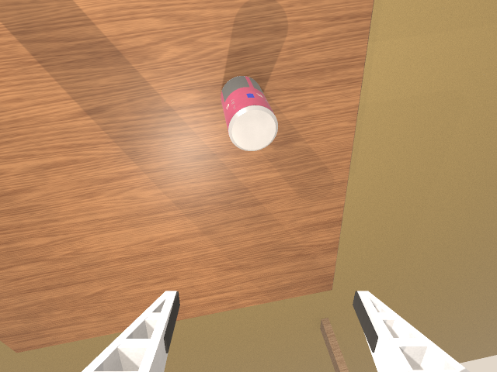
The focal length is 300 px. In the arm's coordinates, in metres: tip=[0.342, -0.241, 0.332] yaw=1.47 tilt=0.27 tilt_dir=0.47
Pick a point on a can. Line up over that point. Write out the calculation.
Can: at (248, 114)
Going straight down, the gripper lands at: (211, 53)
Gap right in the image ≈ 0.036 m
Gap up in the image ≈ -0.043 m
Image right, in the arm's axes = (cos(yaw), sin(yaw)) = (cos(1.47), sin(1.47)) = (0.101, 0.995)
Image up, in the arm's axes = (-sin(yaw), cos(yaw)) = (-0.995, 0.101)
Move = gap right * image right + gap up * image up = 0.036 * (0.101, 0.995) + (-0.043) * (-0.995, 0.101) = (0.046, 0.031) m
Goal = tip + move = (0.342, -0.241) + (0.046, 0.031) = (0.388, -0.210) m
Distance to move = sqrt(0.046^2 + 0.031^2) = 0.055 m
Lined up before the move (within 0.02 m)? 0.055 >= 0.02, so no
